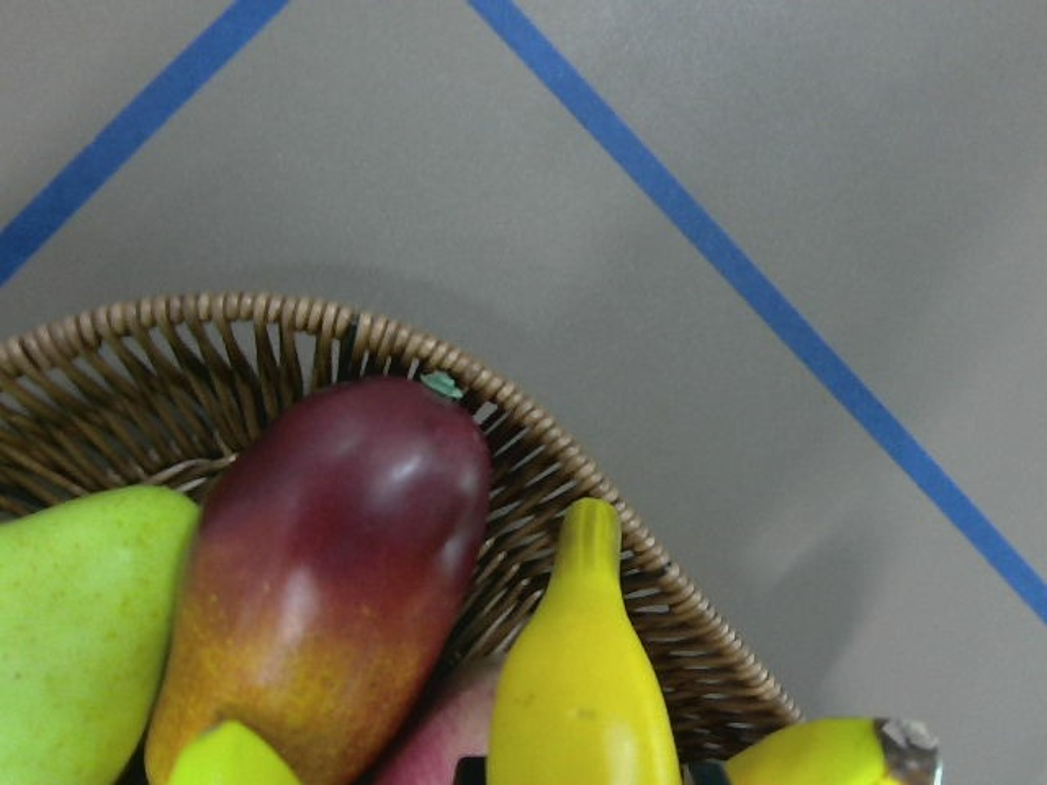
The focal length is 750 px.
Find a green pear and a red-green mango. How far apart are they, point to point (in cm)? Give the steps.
Green pear: at (66, 636), depth ≈ 15.6 cm
Red-green mango: at (328, 589), depth ≈ 16.0 cm
Gap across the image ≈ 5.4 cm
Depth gap = 16.0 - 15.6 = 0.4 cm
Total distance = sqrt(gap across the image^2 + depth gap^2) = sqrt(5.4^2 + 0.4^2) = 5.4 cm
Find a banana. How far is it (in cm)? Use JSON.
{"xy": [583, 687], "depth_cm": 12.5}
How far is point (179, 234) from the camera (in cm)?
21.4
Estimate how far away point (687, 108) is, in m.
0.23
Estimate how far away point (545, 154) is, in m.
0.23
